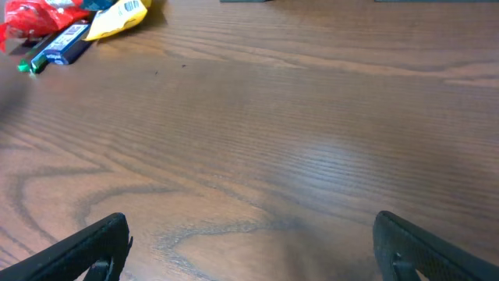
1. What translation, sideways and vertical only, points the jaws at the yellow packet at pixel (123, 16)? Tell me briefly.
185 millimeters left and 83 millimeters up.
